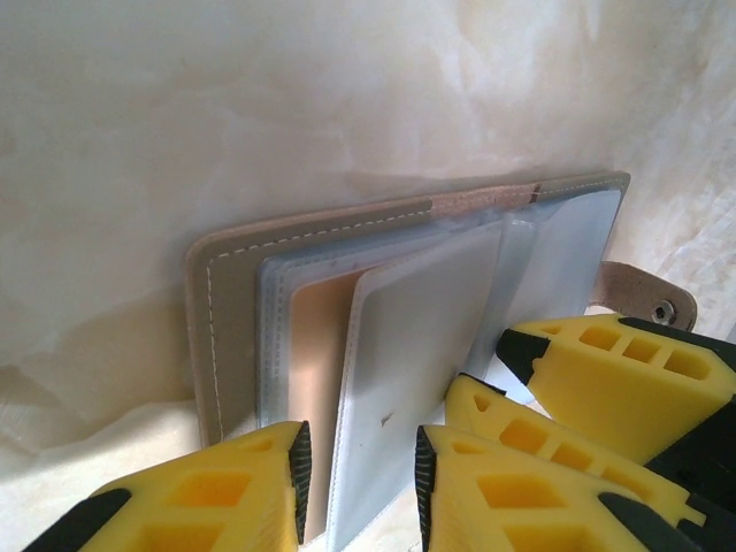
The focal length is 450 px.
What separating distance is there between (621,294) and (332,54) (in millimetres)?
163

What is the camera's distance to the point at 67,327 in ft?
0.24

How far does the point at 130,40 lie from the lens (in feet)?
0.21

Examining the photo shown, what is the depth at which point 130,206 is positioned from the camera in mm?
72

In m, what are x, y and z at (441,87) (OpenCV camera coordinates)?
(0.018, -0.042, 0.100)

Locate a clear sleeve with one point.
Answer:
[404, 345]

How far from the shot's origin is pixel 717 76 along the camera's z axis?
18.3 cm

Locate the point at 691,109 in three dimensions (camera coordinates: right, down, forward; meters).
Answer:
(0.135, -0.070, 0.183)

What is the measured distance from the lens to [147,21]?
2.49 inches

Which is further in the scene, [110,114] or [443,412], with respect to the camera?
[443,412]

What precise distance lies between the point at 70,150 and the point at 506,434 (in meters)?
0.11

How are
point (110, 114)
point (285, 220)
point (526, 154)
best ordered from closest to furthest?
1. point (110, 114)
2. point (285, 220)
3. point (526, 154)

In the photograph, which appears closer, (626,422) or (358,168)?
(358,168)

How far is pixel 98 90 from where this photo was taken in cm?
6.3

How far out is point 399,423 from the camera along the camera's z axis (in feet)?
0.44

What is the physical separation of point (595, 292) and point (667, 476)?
82 millimetres

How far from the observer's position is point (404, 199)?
0.353 ft

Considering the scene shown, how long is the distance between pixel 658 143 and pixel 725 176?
0.346 feet
